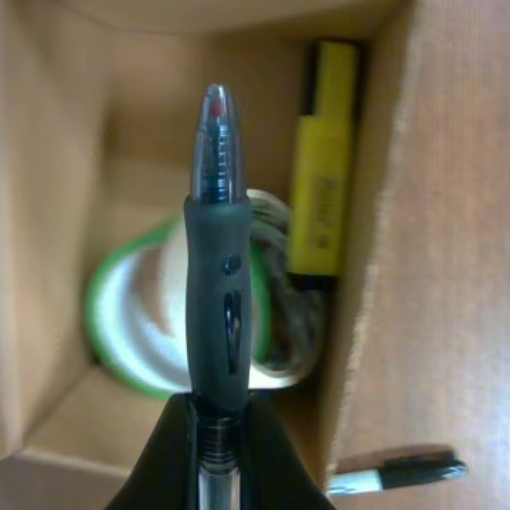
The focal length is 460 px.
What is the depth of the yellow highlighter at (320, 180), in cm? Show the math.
Physical span ≈ 11.2 cm
Edges: (311, 284), (333, 42)
Apparent span = √((333 - 311)² + (284 - 42)²) = 243 px
Distance from the camera = focal length × physical span / apparent span = 460 × 11.2 / 243 = 21.2 cm
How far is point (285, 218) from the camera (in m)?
0.225
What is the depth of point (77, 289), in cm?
25.0
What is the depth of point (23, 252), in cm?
20.6
